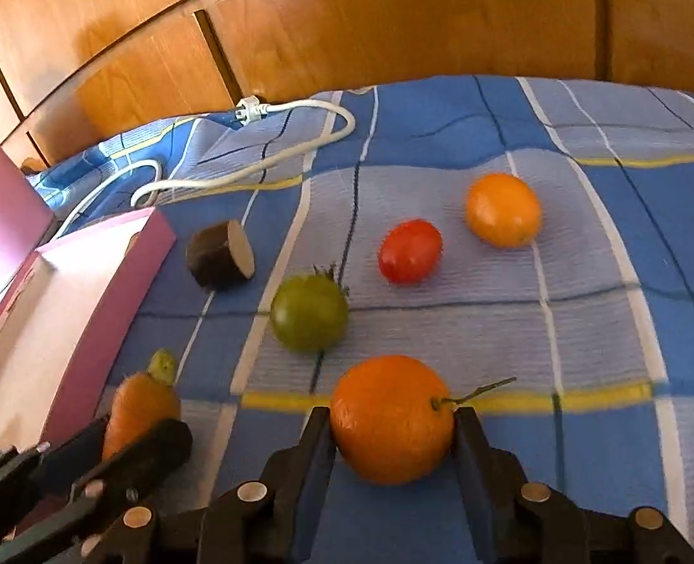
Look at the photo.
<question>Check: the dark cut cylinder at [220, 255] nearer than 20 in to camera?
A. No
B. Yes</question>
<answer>B. Yes</answer>
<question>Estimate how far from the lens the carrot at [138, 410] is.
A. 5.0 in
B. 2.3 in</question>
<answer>A. 5.0 in</answer>
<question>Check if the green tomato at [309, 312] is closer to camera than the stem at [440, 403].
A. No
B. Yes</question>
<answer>A. No</answer>
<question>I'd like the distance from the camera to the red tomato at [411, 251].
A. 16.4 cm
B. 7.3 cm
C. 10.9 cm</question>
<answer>A. 16.4 cm</answer>
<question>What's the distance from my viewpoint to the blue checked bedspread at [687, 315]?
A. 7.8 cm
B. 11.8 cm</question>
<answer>B. 11.8 cm</answer>
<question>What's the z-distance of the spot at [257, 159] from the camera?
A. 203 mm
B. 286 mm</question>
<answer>B. 286 mm</answer>
